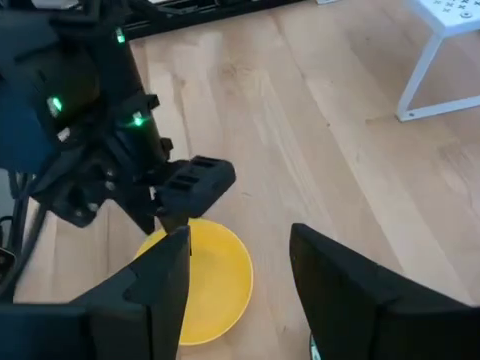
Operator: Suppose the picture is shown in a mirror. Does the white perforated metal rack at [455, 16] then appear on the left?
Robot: Yes
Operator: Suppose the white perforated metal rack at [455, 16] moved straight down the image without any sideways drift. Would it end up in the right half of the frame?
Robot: Yes
